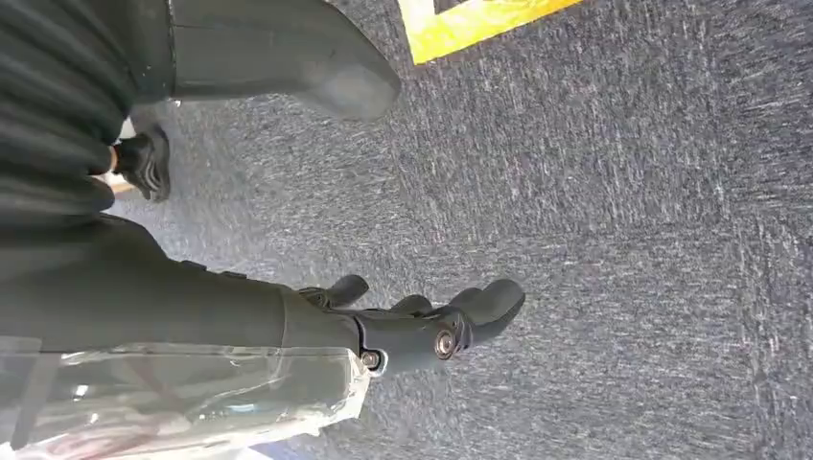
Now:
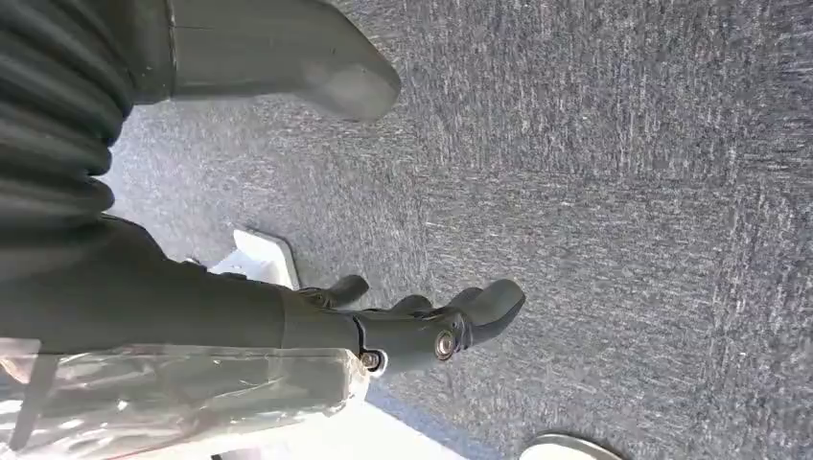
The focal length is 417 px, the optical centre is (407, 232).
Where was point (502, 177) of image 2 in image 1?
[501, 246]
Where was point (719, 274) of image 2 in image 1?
[742, 312]
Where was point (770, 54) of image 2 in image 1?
[727, 96]
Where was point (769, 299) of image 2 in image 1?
[802, 332]
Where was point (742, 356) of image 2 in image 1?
[793, 400]
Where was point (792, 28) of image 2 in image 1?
[740, 72]
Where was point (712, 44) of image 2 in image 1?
[672, 96]
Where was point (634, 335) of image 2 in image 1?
[670, 393]
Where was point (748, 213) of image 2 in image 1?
[752, 245]
